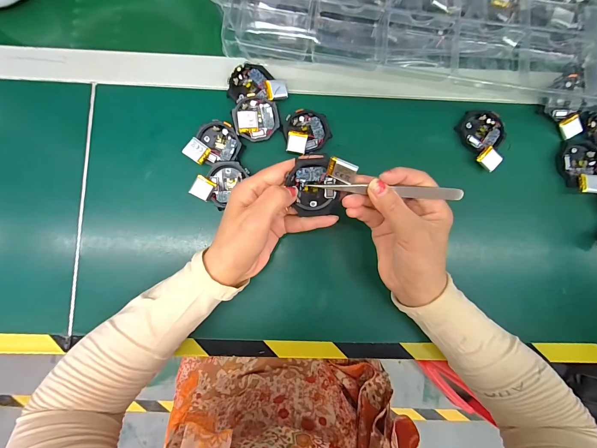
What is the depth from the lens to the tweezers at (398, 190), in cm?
25.3
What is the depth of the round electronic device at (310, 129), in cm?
33.0
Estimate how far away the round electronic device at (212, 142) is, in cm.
32.2
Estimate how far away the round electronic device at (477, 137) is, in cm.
33.2
